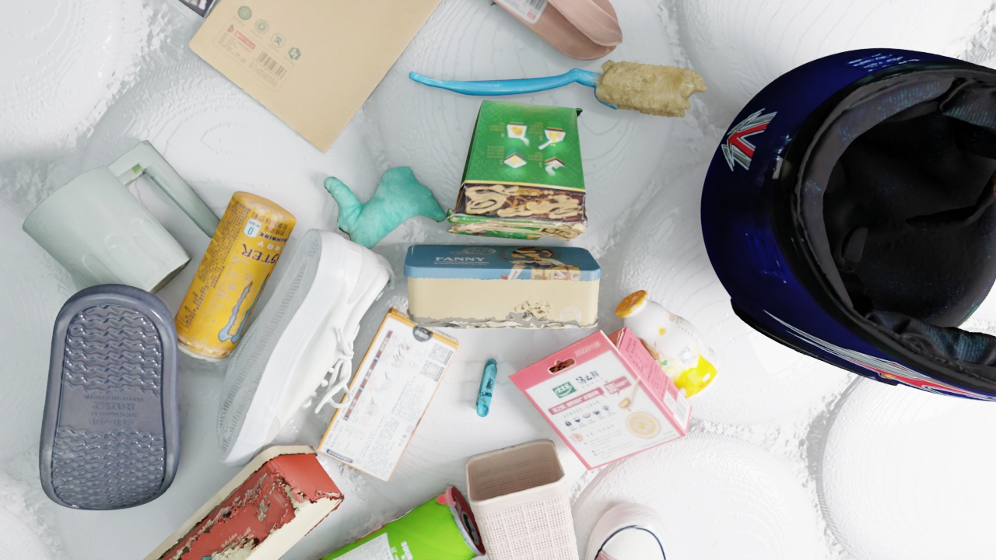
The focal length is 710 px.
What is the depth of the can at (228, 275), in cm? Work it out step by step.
Opposite edges: (267, 198), (192, 356)
Physical span parallel to the image plane ≈ 15.4 cm
Span in pixels = √((267 − 192)² + (356 − 198)²) = 175 px
Distance from the camera = focal length × physical span / span in pixels = 710 × 15.4 / 175 = 62.5 cm
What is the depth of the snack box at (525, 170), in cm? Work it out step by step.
Opposite edges: (448, 217), (587, 217)
Physical span parallel to the image plane ≈ 12.0 cm
Span in pixels = 587 − 448 = 139 px
Distance from the camera = focal length × physical span / span in pixels = 710 × 12.0 / 139 = 61.3 cm
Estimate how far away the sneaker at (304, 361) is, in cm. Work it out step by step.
Opposite edges: (358, 244), (229, 464)
Physical span parallel to the image plane ≈ 23.0 cm
Span in pixels = √((358 − 229)² + (464 − 244)²) = 255 px
Distance from the camera = focal length × physical span / span in pixels = 710 × 23.0 / 255 = 64.0 cm
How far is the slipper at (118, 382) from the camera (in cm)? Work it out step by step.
Opposite edges: (109, 284), (109, 509)
Physical span parallel to the image plane ≈ 19.9 cm
Span in pixels = 509 − 284 = 225 px
Distance from the camera = focal length × physical span / span in pixels = 710 × 19.9 / 225 = 62.8 cm
